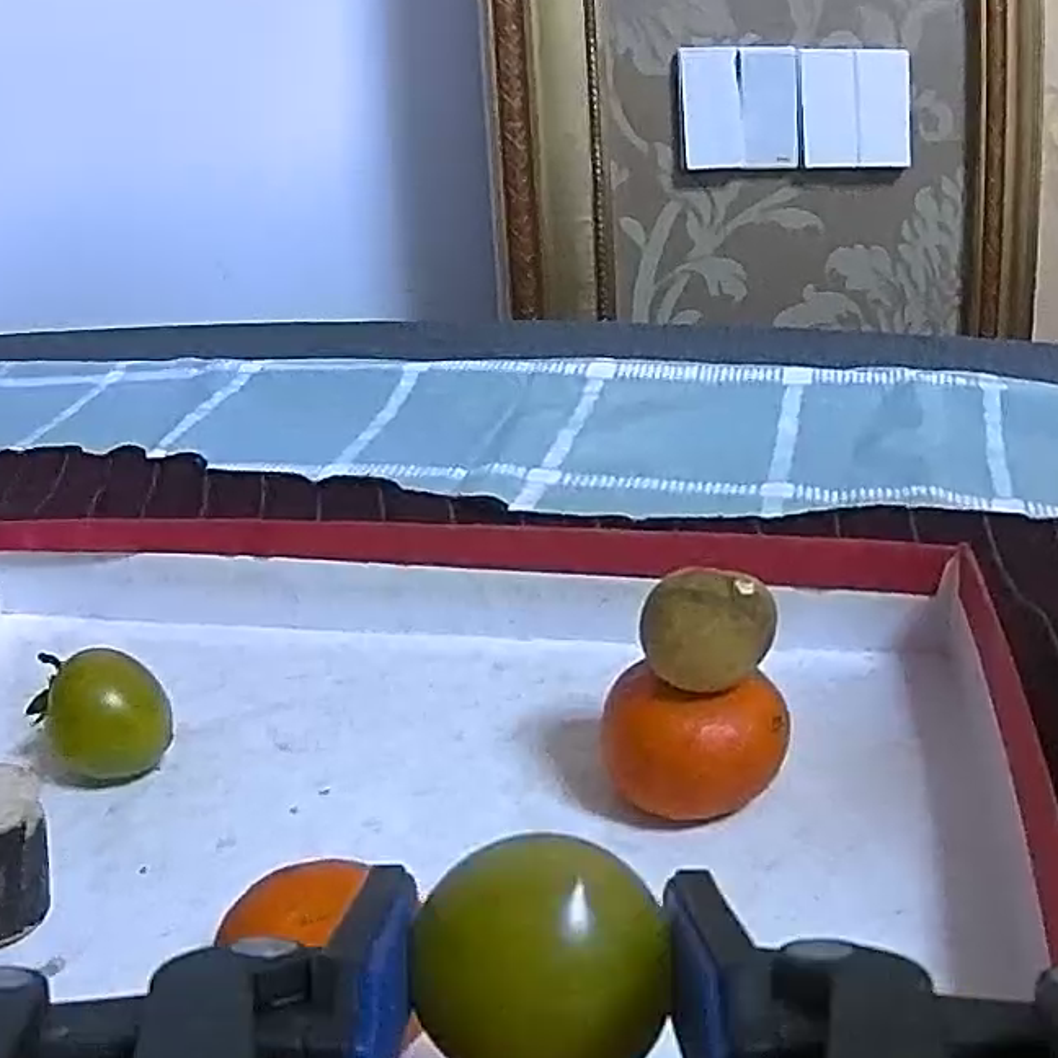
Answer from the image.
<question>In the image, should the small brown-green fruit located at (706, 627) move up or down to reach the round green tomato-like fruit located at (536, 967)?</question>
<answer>down</answer>
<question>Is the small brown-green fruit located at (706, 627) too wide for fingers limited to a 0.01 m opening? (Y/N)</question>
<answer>Y</answer>
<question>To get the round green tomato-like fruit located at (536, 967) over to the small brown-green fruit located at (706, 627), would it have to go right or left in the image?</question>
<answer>right</answer>
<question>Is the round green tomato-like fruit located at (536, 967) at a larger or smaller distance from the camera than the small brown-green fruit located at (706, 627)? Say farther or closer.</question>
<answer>closer</answer>
